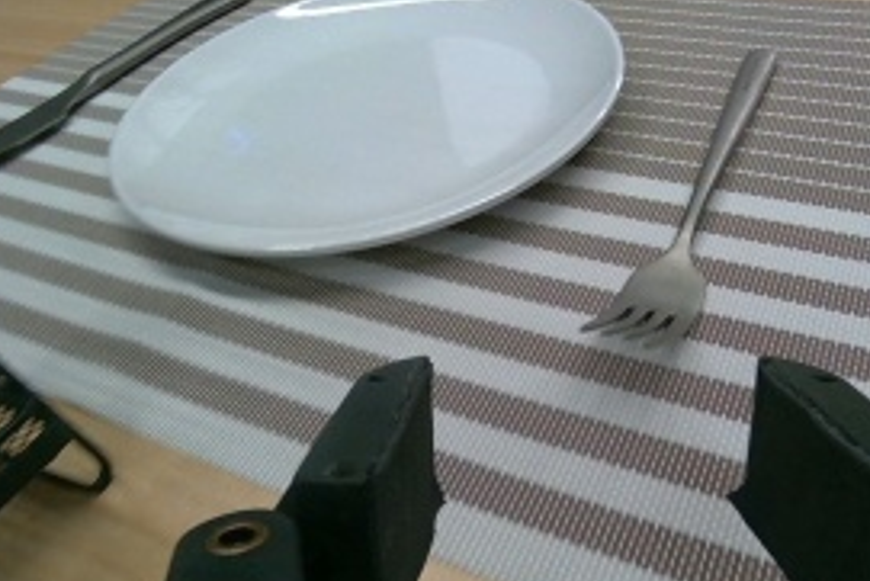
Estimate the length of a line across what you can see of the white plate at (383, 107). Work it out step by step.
Actual span ~ 19.3 cm
Edges: (117, 186), (617, 43)
Span in the image = sqrt((617 - 117)**2 + (186 - 43)**2) = 520 px
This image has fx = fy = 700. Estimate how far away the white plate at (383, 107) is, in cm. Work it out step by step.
Distance = focal length * actual span / span in the image = 700 * 19.3 / 520 = 26.0 cm
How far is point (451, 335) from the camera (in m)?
0.20
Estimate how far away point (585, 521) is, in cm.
16.1
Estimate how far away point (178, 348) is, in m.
0.21
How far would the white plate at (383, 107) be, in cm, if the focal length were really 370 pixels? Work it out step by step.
Distance = focal length * actual span / span in the image = 370 * 19.3 / 520 = 13.7 cm
